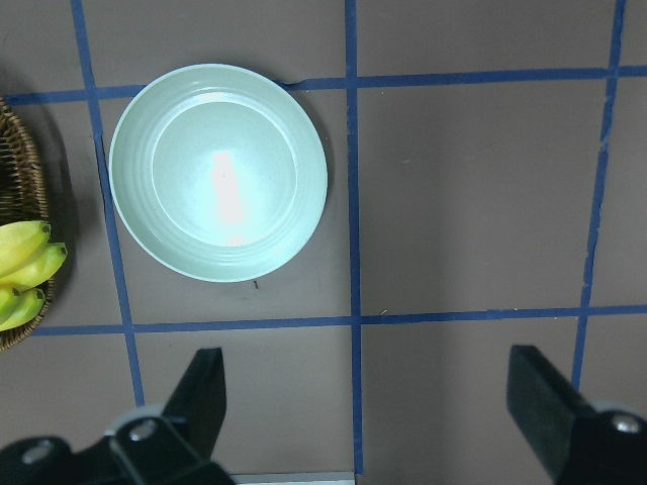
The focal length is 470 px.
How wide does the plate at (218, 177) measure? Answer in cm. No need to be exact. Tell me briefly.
roughly 19cm

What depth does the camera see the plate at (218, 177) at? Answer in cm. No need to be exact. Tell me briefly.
45cm.

